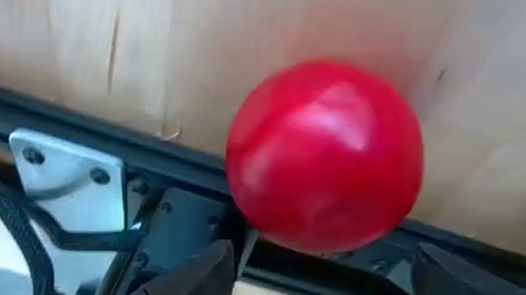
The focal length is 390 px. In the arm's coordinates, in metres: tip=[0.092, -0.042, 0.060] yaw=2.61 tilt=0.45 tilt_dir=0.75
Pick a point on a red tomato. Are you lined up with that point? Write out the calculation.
Red tomato: pixel (323, 145)
Where the gripper would land: (320, 216)
Gap right in the picture ≈ -0.001 m
Gap up in the picture ≈ 0.020 m
Picture right, in the arm's axes = (cos(yaw), sin(yaw)) = (cos(2.61), sin(2.61)) = (-0.862, 0.507)
Picture up, in the arm's axes = (-sin(yaw), cos(yaw)) = (-0.507, -0.862)
Move = gap right × picture right + gap up × picture up = -0.001 × (-0.862, 0.507) + 0.020 × (-0.507, -0.862) = (-0.009, -0.018) m
Goal = tip + move = (0.092, -0.042) + (-0.009, -0.018) = (0.083, -0.060) m
Length of the move = √((-0.009)² + (-0.018)²) = 0.02012 m
Lined up (within 0.02 m)? 0.02012 ≥ 0.02, so no
